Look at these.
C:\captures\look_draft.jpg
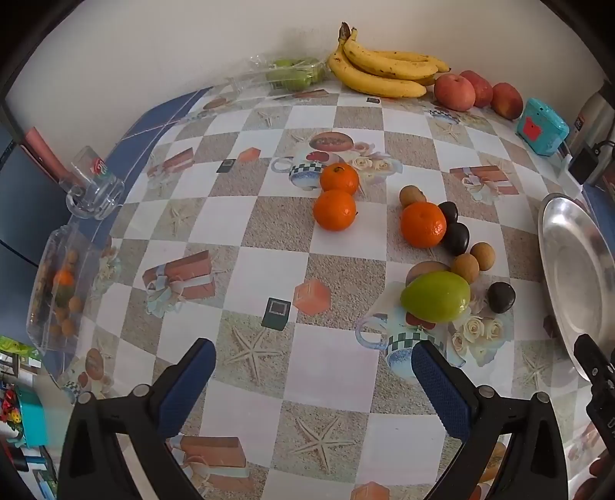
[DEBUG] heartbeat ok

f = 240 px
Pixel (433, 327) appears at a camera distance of 17.0 centimetres.
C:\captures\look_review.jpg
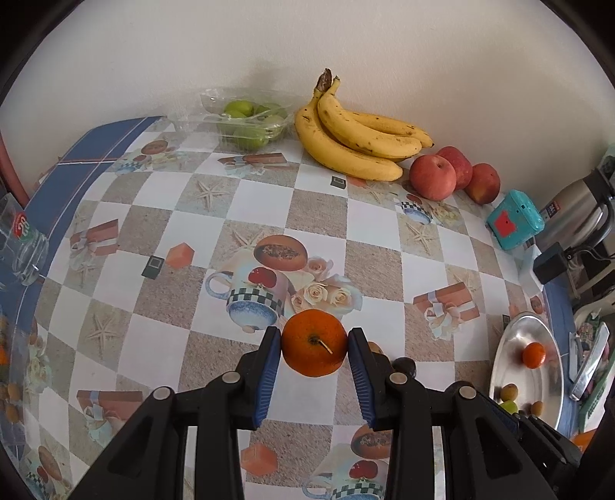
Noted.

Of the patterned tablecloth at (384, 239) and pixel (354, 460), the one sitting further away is the patterned tablecloth at (384, 239).
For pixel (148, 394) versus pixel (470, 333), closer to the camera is pixel (148, 394).
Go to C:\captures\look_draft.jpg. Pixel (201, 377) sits 8.8 centimetres from the camera.
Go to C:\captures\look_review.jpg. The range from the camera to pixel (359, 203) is 28.6 centimetres.
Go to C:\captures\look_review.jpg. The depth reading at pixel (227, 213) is 24.8 centimetres.
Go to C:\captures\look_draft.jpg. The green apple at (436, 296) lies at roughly 14.8 centimetres from the camera.
